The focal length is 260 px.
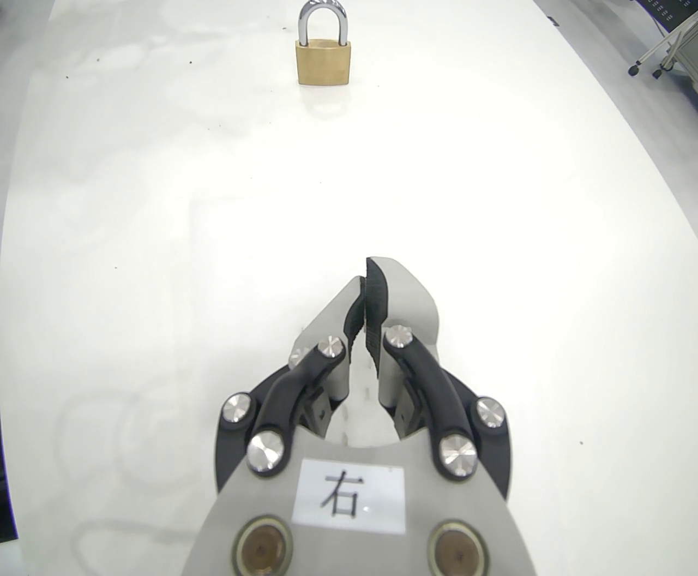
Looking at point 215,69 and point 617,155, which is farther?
point 617,155

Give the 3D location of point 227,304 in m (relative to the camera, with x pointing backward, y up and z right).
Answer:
(-0.163, -0.020, -0.080)

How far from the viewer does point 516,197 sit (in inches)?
8.42

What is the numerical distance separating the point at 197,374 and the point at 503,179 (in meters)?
0.270

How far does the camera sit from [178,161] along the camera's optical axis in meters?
0.192

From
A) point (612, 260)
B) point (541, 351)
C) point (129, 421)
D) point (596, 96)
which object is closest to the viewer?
point (129, 421)

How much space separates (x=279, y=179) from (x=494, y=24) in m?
0.330

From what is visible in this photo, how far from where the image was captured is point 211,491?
0.432ft

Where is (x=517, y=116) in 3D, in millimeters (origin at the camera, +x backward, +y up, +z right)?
(-244, 152, 159)

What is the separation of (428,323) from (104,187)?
24.5cm

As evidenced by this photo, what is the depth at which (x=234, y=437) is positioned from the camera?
0.213 feet

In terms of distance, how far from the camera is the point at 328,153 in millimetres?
207

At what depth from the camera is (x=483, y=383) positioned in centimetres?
16.5

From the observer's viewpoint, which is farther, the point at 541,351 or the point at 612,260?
the point at 612,260

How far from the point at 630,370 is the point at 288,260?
262 mm

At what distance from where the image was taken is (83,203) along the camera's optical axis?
0.176 m

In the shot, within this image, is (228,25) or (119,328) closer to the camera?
(119,328)

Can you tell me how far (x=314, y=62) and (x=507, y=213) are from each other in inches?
7.95

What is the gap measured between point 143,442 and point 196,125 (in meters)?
0.227

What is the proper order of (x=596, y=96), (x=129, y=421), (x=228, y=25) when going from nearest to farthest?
(x=129, y=421)
(x=228, y=25)
(x=596, y=96)

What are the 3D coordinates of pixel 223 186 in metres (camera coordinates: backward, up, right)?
(-0.189, 0.065, -0.096)

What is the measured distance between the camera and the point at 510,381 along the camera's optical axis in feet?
0.549

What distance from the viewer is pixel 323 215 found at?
7.45 inches
